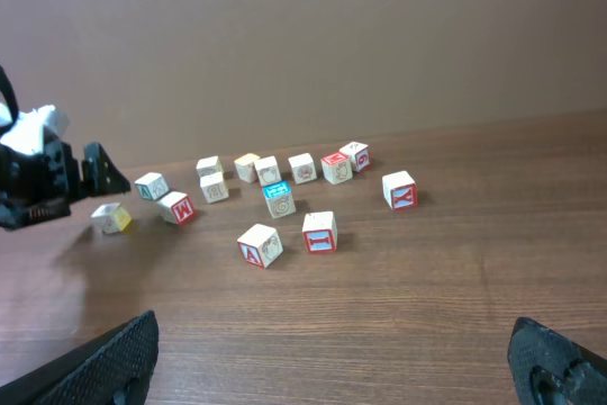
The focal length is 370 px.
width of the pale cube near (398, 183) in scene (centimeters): 3.7
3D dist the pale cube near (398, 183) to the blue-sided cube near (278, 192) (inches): 5.5
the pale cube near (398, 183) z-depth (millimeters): 402
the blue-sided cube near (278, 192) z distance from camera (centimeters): 43.2
